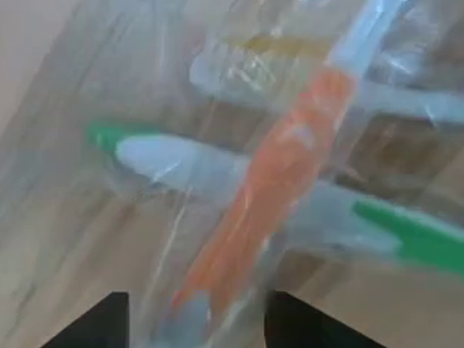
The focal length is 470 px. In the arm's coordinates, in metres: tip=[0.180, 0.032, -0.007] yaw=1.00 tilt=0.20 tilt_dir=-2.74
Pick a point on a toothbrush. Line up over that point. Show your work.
Toothbrush: at (344, 219)
Spot straight below the gripper: (208, 298)
Gap right in the image ≈ 0.029 m
Gap up in the image ≈ 0.023 m
Image right, in the arm's axes = (cos(yaw), sin(yaw)) = (cos(1.00), sin(1.00)) = (0.540, 0.841)
Image up, in the arm's axes = (-sin(yaw), cos(yaw)) = (-0.841, 0.540)
Move = gap right * image right + gap up * image up = 0.029 * (0.540, 0.841) + 0.023 * (-0.841, 0.540) = (-0.004, 0.037) m
Target = tip + move = (0.180, 0.032) + (-0.004, 0.037) = (0.176, 0.069) m
Length of the move = sqrt((-0.004)^2 + 0.037^2) = 0.037 m
Lined up before the move (within 0.02 m)? 0.037 >= 0.02, so no
